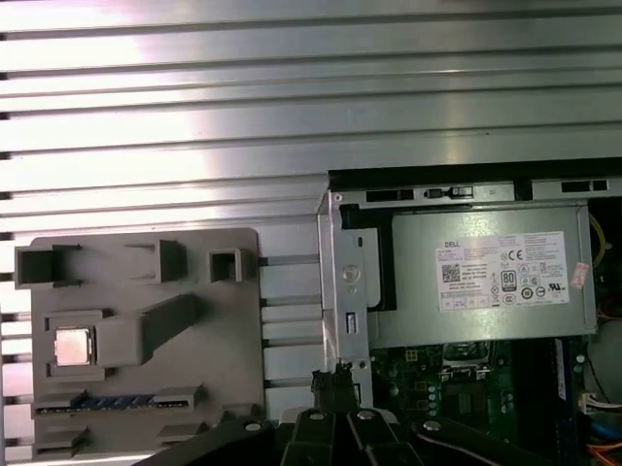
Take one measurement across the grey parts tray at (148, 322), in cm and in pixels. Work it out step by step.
Physical span ≈ 21.7 cm
Edges: (33, 348), (260, 337)
Span in the image = √((260 - 33)² + (348 - 337)²) = 227 px
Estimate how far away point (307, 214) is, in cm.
38.1
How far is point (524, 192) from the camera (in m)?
0.216
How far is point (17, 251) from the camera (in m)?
0.327
